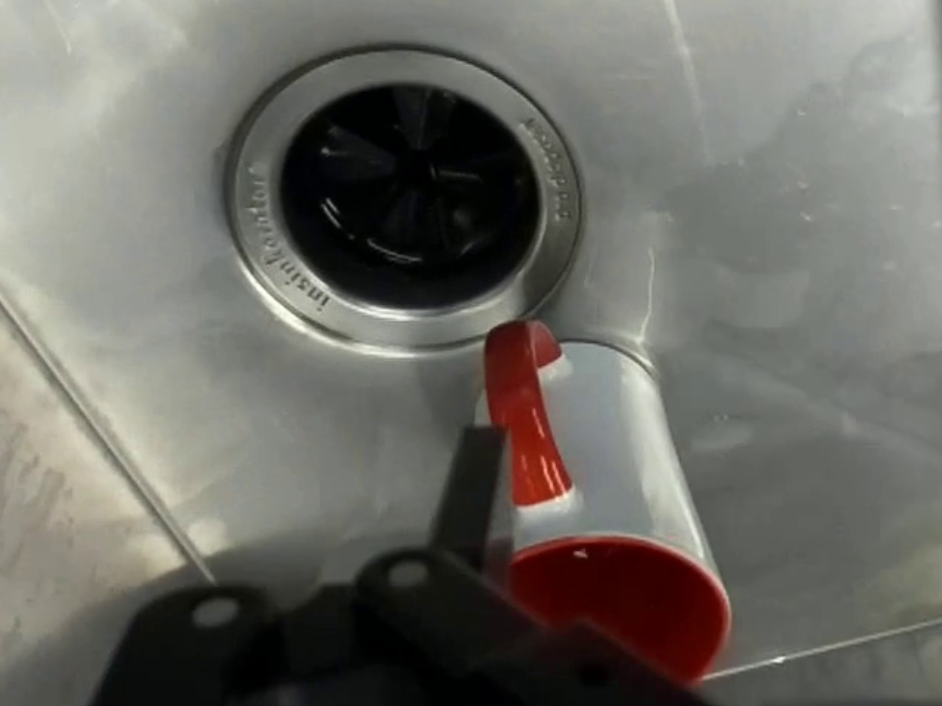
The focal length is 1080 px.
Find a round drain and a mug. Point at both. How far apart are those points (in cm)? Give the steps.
Round drain: at (403, 180), depth ≈ 37.6 cm
Mug: at (613, 563), depth ≈ 33.8 cm
Difference in the image plane ≈ 14.5 cm
Depth difference = 37.6 − 33.8 = 3.8 cm
Distance = √(difference in the image plane² + depth difference²) = √(14.5² + 3.8²) = 15.0 cm
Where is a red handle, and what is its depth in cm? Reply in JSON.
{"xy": [521, 347], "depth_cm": 32.6}
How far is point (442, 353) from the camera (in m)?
0.400
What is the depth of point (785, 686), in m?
0.517
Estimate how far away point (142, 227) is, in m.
0.358
